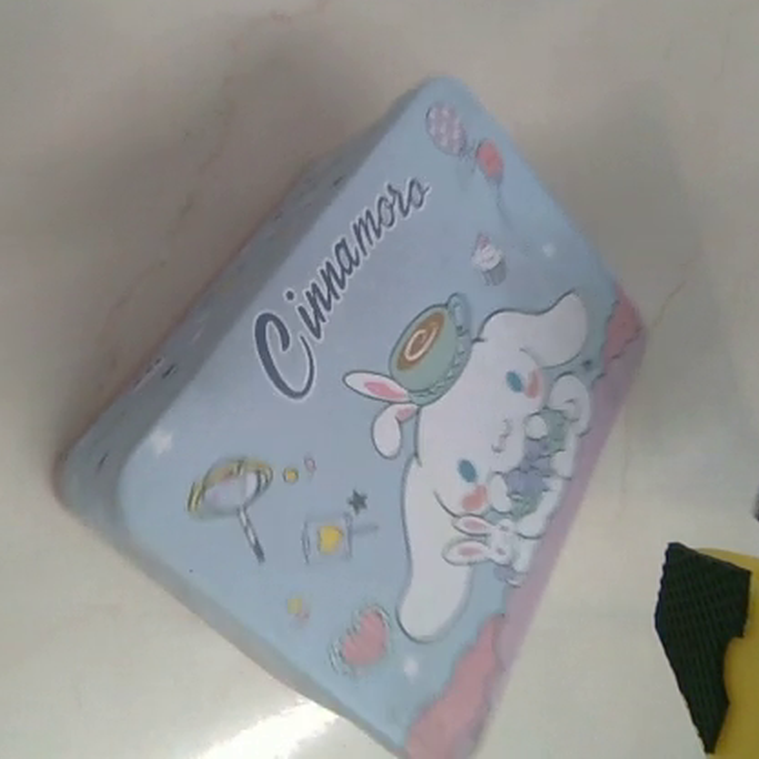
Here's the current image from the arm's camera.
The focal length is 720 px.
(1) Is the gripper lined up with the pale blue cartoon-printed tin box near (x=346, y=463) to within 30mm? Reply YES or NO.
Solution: NO
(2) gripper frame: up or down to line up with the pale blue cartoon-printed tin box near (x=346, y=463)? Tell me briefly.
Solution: Shift down.
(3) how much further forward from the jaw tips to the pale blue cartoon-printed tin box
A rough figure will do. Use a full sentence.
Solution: Counting only the direction the gripper points, the pale blue cartoon-printed tin box is ahead of the jaw tips by 83mm.
